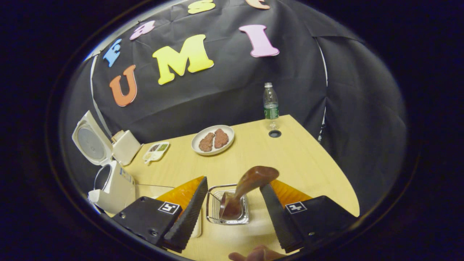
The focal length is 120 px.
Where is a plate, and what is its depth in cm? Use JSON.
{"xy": [227, 129], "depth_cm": 52.6}
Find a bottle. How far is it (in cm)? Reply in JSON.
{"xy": [269, 97], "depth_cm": 40.6}
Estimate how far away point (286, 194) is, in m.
0.090
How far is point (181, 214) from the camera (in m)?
0.062
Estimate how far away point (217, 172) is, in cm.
34.7
